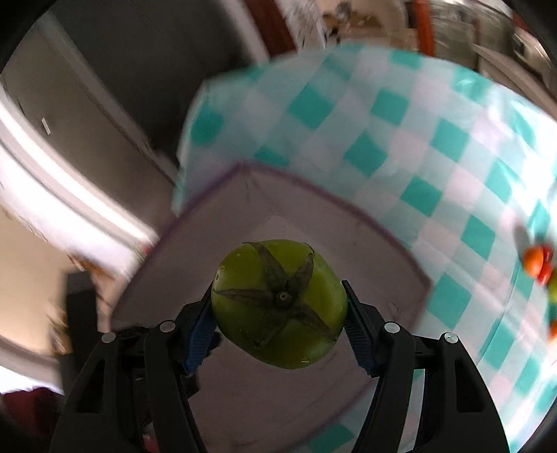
<question>Is pixel (355, 179) nearer to the point the photo was taken from than pixel (265, 316)? Reply YES or NO.</question>
<answer>NO</answer>
<question>From where this photo was taken, how far away is the green tomato-like fruit @ (278, 303) (cm)?</question>
<answer>8 centimeters</answer>
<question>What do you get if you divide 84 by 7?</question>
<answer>Dividing 84 by 7 gives 12.</answer>
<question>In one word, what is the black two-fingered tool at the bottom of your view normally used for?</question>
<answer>Grasping</answer>
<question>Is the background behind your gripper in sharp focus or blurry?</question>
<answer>The background is blurry, while the area near the gripper tips is much sharper.</answer>
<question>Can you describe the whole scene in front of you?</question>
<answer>A round green fruit with a star-shaped leafy top is between two black gripper fingers, above a rounded greyish-brown surface. Behind it is a teal and white checked surface, with a few small red and orange items at the right edge. The rest of the background is blurry.</answer>
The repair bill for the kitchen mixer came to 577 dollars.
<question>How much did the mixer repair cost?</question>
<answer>The mixer repair cost 577 dollars.</answer>
<question>How much distance separates the camera from pixel (424, 120) (cm)?</question>
<answer>25 centimeters</answer>
<question>Check whether the distance from the camera to pixel (358, 370) exceeds 30 centimeters. Reply YES or NO.</question>
<answer>NO</answer>
